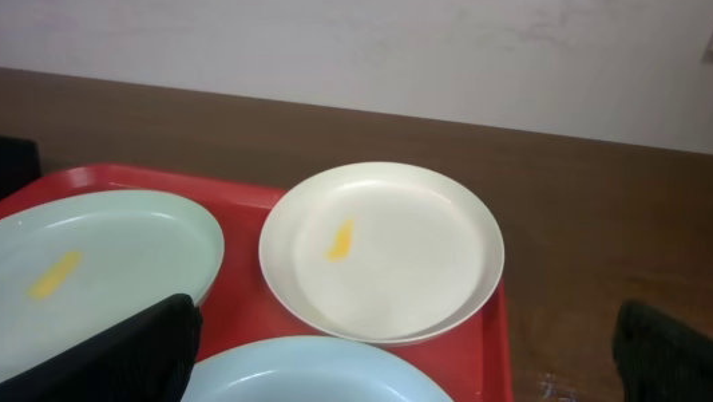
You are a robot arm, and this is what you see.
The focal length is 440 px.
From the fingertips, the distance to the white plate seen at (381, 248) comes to 26.4 cm.
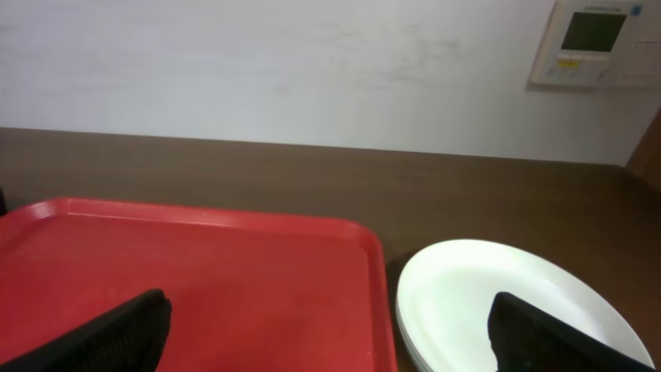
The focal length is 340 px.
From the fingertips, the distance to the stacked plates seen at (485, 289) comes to 28.5 cm.
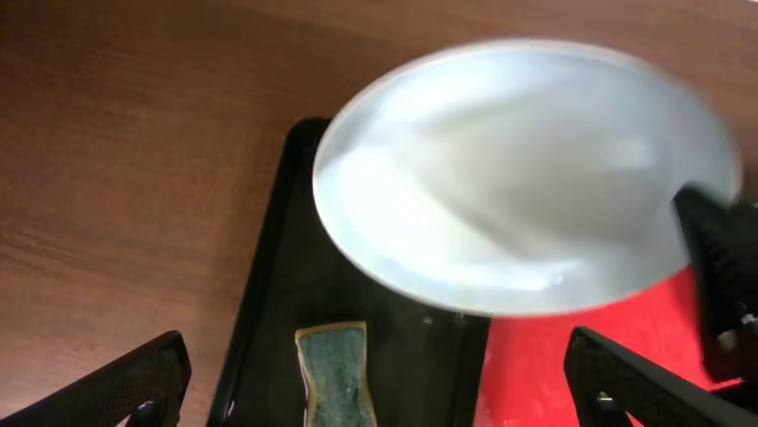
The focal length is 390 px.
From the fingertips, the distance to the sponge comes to 21.6 cm.
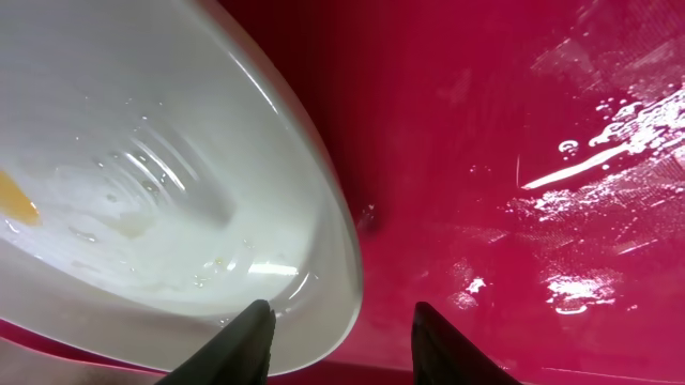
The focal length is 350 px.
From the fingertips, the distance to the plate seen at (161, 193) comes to 6.5 cm.
